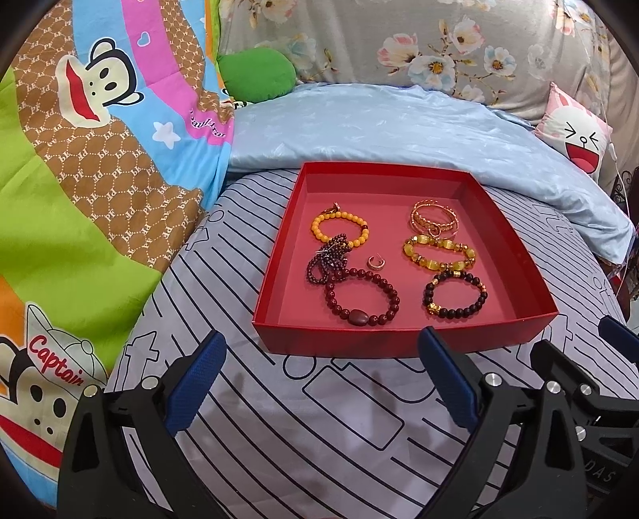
Prompt: For this image, determine the depth of the red tray near x=403, y=339.
Response: In camera coordinates, the red tray near x=403, y=339 has a depth of 14.7 cm.

Prompt: Compute the norm of the vector from point x=121, y=298 to the green cushion near x=258, y=74.
Response: A straight line from point x=121, y=298 to the green cushion near x=258, y=74 would be 89.8 cm long.

Prompt: Could you check if the striped sheet near x=280, y=431 is closer to the camera than 30 cm? (Y/N)
Response: Y

Prompt: Distance of the green cushion near x=258, y=74 from the lens?
Response: The green cushion near x=258, y=74 is at a depth of 71.5 cm.

Prompt: The light blue quilt near x=399, y=124 — depth?
Response: The estimated depth of the light blue quilt near x=399, y=124 from the camera is 48.5 cm.

Prompt: Let me know the depth of point x=121, y=298.
Response: Seen from the camera, point x=121, y=298 lies at a depth of 21.7 cm.

Prompt: Checking: how far is point x=207, y=148 from my camera right now?
Response: Seen from the camera, point x=207, y=148 lies at a depth of 40.0 cm.

